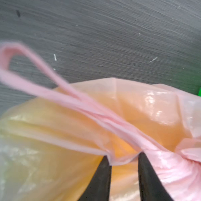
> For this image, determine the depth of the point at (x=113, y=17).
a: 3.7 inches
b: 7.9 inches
b
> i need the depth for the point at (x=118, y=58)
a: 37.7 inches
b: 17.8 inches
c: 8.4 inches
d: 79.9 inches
c
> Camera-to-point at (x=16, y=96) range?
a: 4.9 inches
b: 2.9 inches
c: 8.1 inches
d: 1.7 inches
c
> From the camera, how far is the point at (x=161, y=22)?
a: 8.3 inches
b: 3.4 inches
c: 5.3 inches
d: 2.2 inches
a
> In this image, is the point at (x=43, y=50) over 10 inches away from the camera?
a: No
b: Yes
a
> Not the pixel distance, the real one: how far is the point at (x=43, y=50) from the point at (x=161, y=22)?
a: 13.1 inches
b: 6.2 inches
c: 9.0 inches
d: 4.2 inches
c
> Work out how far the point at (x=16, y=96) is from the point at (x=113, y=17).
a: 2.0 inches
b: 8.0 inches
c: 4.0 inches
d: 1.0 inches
b
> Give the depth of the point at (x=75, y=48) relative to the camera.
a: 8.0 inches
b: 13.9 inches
a
